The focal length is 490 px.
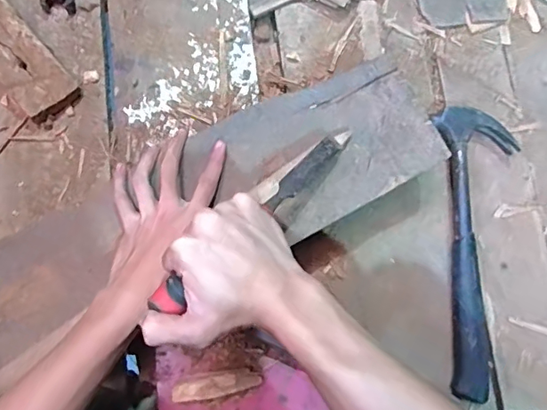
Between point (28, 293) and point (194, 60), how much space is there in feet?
1.075

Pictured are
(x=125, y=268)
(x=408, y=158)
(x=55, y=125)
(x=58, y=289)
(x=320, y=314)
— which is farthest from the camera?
(x=55, y=125)

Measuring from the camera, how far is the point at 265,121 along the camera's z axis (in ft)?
1.653

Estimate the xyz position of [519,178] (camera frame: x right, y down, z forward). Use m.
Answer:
(0.292, -0.033, 0.613)

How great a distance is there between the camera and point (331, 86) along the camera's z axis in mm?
511

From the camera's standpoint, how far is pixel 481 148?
614mm

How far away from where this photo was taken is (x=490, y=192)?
0.605m

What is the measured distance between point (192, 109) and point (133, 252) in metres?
0.224

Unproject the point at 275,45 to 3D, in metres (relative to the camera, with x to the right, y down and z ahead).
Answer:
(0.001, -0.206, 0.629)

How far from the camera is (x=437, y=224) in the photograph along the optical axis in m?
0.599

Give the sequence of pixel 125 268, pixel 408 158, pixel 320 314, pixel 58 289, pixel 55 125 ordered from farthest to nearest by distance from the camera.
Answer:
1. pixel 55 125
2. pixel 408 158
3. pixel 58 289
4. pixel 125 268
5. pixel 320 314

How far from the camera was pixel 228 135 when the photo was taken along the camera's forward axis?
19.55 inches

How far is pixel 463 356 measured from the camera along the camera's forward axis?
22.13 inches

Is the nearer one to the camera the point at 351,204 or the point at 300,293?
the point at 300,293

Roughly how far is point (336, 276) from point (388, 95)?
0.684 ft

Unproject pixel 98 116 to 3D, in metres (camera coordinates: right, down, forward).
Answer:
(-0.210, -0.107, 0.572)

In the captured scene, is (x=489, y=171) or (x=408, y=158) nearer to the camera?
(x=408, y=158)

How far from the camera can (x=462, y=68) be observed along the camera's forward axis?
0.628 m

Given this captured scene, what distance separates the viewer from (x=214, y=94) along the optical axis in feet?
1.944

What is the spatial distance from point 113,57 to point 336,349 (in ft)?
1.454

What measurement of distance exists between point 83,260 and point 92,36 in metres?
0.294

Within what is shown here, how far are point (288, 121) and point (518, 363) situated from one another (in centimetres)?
37.7

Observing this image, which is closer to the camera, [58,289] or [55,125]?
[58,289]
